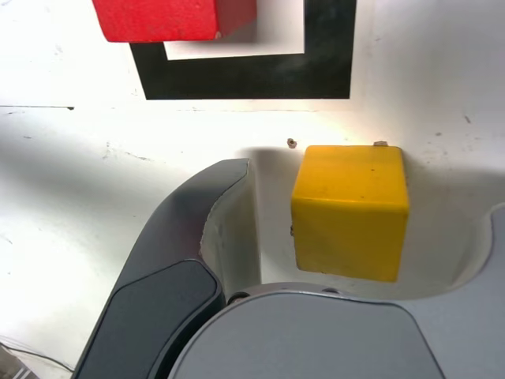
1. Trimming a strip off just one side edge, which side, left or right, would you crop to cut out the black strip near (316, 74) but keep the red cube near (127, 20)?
right
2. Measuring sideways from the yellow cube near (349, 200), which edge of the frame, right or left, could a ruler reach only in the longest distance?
left
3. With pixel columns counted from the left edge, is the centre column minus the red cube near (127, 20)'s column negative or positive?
positive
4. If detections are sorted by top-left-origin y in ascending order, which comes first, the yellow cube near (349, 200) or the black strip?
the black strip
